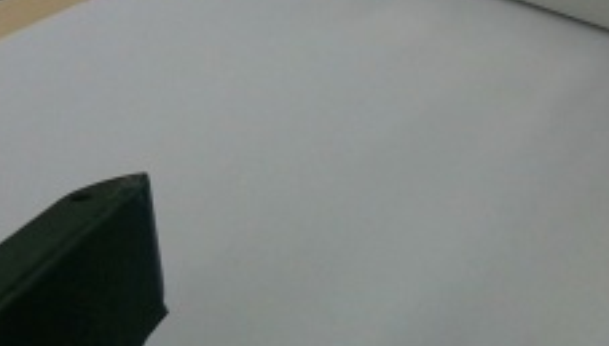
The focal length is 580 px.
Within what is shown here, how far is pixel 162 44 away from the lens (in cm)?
36.8

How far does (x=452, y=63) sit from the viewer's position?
1.081 feet

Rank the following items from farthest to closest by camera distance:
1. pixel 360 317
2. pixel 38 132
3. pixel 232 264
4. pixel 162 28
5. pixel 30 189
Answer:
pixel 162 28, pixel 38 132, pixel 30 189, pixel 232 264, pixel 360 317

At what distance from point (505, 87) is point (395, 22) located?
3.58 inches

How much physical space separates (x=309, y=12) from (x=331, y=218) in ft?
0.59

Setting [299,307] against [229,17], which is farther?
[229,17]

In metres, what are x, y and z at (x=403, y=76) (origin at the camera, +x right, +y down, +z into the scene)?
(0.057, -0.055, 0.324)

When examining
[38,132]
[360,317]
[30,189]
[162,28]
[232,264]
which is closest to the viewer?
[360,317]

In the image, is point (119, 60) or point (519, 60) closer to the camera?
point (519, 60)

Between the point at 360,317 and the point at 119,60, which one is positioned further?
the point at 119,60

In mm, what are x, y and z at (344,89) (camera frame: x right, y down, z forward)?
(23, -46, 320)

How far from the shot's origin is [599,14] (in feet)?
1.07

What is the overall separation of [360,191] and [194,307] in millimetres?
86

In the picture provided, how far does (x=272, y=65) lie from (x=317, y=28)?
48 mm

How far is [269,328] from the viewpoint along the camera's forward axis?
0.22m

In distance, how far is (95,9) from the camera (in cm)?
40.4

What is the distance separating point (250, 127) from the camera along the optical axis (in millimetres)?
303

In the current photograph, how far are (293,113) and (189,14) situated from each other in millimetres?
132

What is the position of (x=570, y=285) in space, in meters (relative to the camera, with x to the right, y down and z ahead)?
(0.104, 0.044, 0.217)

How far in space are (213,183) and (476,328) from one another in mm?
135

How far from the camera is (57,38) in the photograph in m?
0.38

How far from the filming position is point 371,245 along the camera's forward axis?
9.51 inches

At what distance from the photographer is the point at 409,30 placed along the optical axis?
0.36 meters
